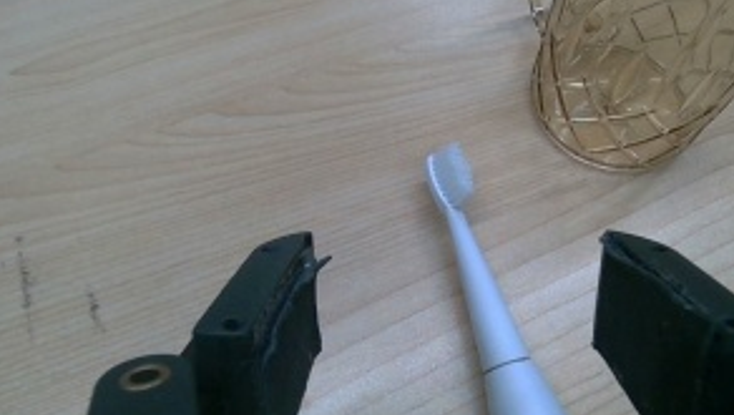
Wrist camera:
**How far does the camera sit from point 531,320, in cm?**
18.5

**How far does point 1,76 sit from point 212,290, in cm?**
13.9

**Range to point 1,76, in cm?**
24.2

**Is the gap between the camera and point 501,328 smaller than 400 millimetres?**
yes

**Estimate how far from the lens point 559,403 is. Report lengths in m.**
0.157

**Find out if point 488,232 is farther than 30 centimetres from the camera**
no

